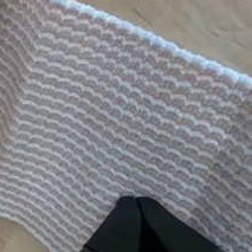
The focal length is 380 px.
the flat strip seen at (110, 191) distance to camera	103 mm
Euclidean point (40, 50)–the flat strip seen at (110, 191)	42 mm
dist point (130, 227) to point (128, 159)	19 mm
